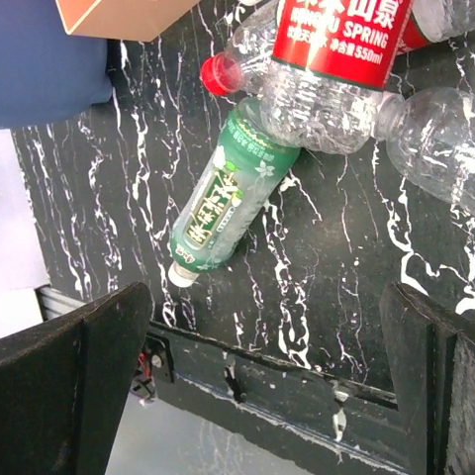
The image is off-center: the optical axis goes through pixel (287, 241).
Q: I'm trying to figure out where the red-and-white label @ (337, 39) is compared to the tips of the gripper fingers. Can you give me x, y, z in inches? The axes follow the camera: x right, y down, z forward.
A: (1.2, -4.3, 1.8)
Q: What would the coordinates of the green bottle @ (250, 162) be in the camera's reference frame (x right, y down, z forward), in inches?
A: (-1.1, -2.4, 13.2)
